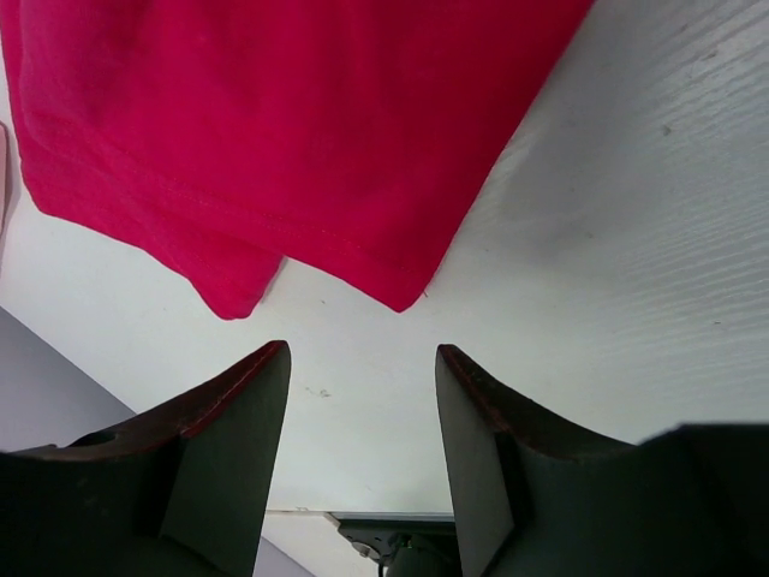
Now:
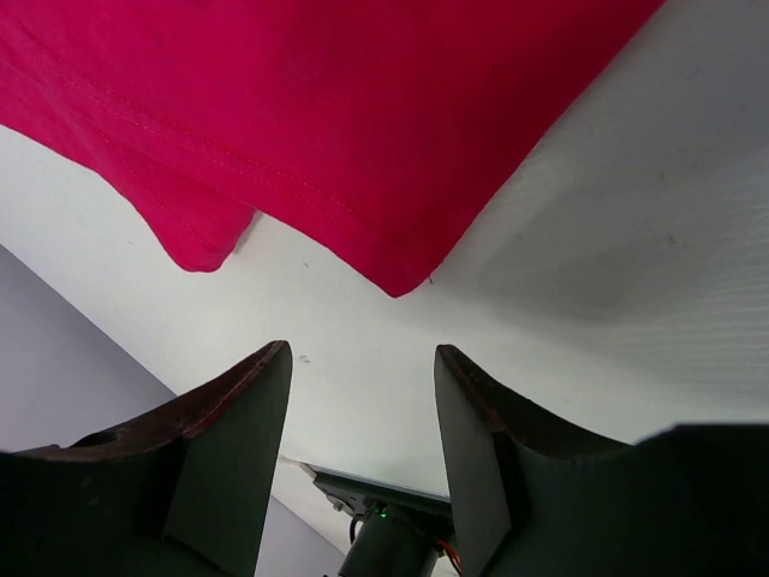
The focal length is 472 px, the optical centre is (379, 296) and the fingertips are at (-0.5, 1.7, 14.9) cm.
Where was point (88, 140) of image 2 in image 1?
[148, 220]
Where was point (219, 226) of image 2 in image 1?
[253, 276]
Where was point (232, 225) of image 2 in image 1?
[263, 273]
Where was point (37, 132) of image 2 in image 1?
[96, 223]
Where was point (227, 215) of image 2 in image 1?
[260, 266]
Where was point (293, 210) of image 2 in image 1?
[311, 251]
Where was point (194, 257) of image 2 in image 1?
[231, 306]
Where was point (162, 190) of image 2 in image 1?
[208, 252]
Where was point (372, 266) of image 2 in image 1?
[377, 286]
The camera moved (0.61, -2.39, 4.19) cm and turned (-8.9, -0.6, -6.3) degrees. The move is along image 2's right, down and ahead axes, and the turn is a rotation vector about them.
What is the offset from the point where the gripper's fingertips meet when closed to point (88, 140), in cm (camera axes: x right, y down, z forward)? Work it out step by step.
Same point in image 1: (148, 220)
Lens distortion: small
With the camera's turn undone = (148, 220) rotated by (8.9, 0.6, 6.3) degrees = (159, 117)
Parallax in x = 159 - 88 = 71 px
Pixels from centre = 159 - 379 = -220 px
Depth = (focal length * move right - pixels from centre * move ahead) / parallax = (472 * 0.61 - (-220) * 4.19) / 71 = (287.92 - (-921.8)) / 71 = 1209.72 / 71 = 17.0 cm
Right of the camera ≈ -10.7 cm
Down from the camera ≈ -5.7 cm
From the fingertips = (right, down, depth) - fingertips = (-10.7, -5.7, 17.0) - (-0.5, 1.7, 14.9) = (-10.2, -7.4, 2.1) cm
Between the fingers? no
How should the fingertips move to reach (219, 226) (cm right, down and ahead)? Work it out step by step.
Same point in image 1: (253, 276)
Lens distortion: small
With the camera's turn undone = (253, 276) rotated by (8.9, 0.6, 6.3) degrees = (263, 188)
Parallax in x = 263 - 219 = 44 px
Pixels from centre = 263 - 379 = -116 px
Depth = (focal length * move right - pixels from centre * move ahead) / parallax = (472 * 0.61 - (-116) * 4.19) / 44 = (287.92 - (-486.04)) / 44 = 773.96 / 44 = 17.6 cm
Right of the camera = (x - centre x) * depth / focal length = (219 - 379) * 17.6 / 472 = -6.0 cm
Down from the camera = (y - centre y) * depth / focal length = (226 - 296) * 17.6 / 472 = -2.6 cm
From the fingertips = (right, down, depth) - fingertips = (-6.0, -2.6, 17.6) - (-0.5, 1.7, 14.9) = (-5.5, -4.3, 2.7) cm
Between the fingers? no
